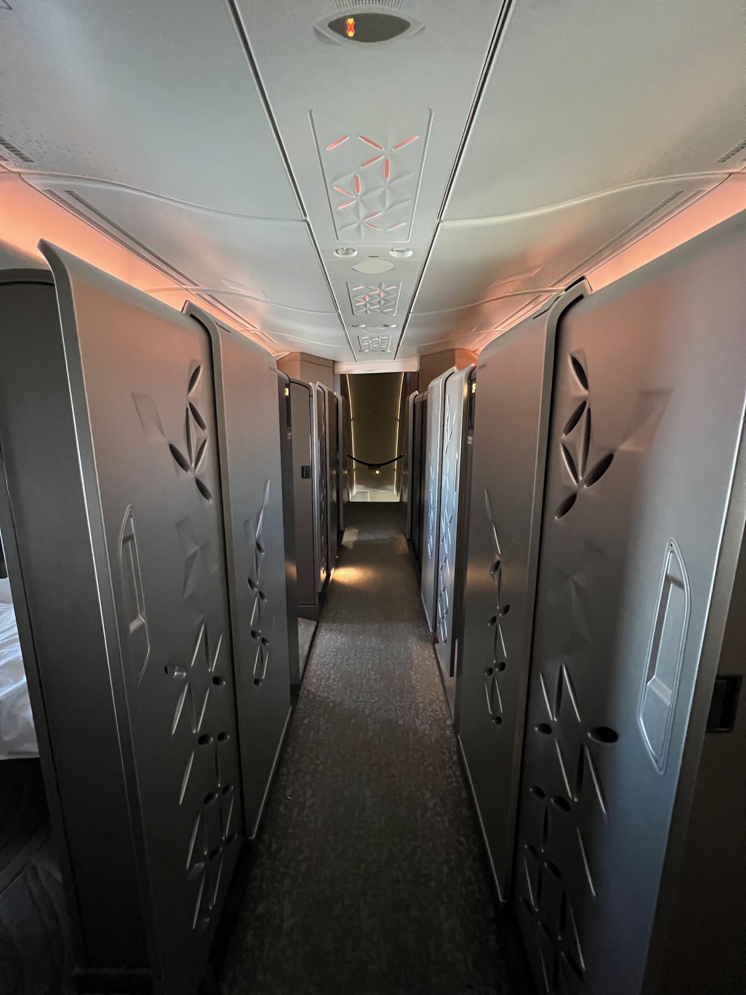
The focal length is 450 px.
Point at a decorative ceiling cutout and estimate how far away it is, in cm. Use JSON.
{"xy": [372, 175], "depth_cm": 130.9}
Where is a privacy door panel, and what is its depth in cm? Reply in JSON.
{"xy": [502, 578], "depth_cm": 138.6}
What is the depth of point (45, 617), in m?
1.034
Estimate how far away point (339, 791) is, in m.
1.827
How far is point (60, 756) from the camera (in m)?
1.082
